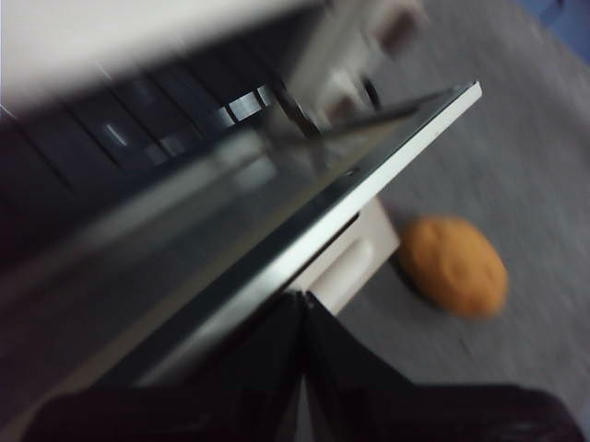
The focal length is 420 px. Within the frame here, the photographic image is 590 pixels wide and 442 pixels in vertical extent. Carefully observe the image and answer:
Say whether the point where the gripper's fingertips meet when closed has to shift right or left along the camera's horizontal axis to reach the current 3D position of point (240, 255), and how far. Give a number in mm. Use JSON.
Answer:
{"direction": "left", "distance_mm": 20}

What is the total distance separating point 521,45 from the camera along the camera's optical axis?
1.871ft

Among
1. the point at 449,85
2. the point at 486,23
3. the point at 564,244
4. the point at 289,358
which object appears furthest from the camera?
the point at 486,23

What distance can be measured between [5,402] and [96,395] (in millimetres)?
242

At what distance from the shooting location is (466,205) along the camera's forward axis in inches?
16.39

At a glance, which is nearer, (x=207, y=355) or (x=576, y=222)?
(x=207, y=355)

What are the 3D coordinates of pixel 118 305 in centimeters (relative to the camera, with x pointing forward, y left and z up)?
(27.1, 11.8, -5.4)

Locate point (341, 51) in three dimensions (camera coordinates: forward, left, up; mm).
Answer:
(227, -21, 93)

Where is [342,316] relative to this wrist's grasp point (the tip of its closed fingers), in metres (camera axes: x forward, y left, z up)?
(0.203, -0.031, -0.044)

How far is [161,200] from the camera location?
1.011 feet

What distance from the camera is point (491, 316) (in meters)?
0.37

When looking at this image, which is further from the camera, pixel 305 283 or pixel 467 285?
pixel 467 285

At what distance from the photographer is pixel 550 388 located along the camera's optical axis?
1.188ft

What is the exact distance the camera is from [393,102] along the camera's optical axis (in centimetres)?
44.4

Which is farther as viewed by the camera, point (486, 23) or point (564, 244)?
point (486, 23)

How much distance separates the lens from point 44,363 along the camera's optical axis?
0.25m

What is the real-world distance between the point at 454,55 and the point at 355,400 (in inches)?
21.12

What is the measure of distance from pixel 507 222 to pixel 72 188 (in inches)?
15.36

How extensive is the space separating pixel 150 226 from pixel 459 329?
10.35 inches

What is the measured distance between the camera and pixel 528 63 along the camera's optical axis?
0.56 meters

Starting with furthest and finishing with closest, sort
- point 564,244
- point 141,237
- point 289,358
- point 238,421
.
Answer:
1. point 564,244
2. point 141,237
3. point 289,358
4. point 238,421

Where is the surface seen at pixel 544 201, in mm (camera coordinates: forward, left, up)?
(455, -262, 22)

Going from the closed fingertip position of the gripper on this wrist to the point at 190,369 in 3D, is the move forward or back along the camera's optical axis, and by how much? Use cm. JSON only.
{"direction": "back", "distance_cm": 2.1}

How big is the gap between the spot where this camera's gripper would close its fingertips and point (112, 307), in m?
0.19

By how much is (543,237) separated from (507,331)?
0.398ft

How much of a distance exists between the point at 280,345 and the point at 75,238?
0.24 m

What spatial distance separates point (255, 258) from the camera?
121mm
